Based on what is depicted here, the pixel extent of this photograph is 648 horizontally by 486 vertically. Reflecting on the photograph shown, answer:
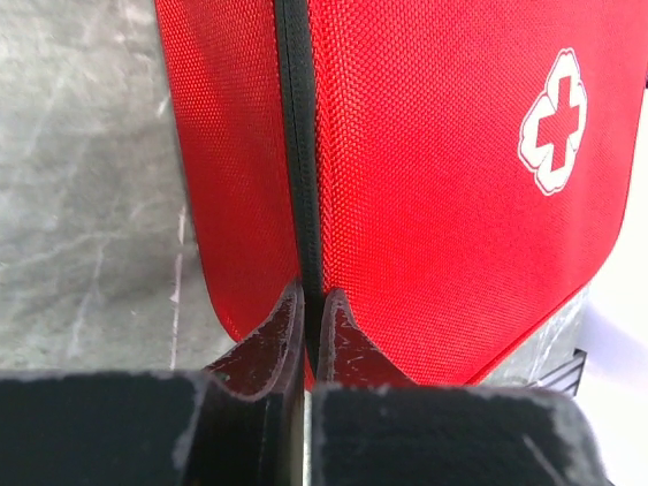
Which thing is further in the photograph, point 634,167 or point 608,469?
point 608,469

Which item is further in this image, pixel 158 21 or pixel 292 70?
pixel 158 21

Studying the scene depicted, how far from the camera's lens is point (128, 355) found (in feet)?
0.65

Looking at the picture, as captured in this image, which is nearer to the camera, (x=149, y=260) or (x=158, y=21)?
(x=158, y=21)

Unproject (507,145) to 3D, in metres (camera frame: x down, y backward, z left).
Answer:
(-0.038, -0.173, -0.072)

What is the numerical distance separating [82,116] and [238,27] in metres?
0.07

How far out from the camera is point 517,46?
163mm

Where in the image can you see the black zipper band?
(295,136)

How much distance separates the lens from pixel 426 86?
138 millimetres

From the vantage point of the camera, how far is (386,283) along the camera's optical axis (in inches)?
5.90

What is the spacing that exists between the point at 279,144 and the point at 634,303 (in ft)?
2.17

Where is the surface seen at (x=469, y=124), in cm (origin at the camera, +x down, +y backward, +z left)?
(-4.1, -15.6, -5.1)

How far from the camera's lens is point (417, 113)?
5.46 inches

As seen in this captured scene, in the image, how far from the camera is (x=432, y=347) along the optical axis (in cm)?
17.5

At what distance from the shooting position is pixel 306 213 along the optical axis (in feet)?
0.42

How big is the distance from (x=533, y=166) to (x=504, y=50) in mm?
54

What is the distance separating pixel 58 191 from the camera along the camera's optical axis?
0.542 ft

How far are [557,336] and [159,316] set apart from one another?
531 millimetres
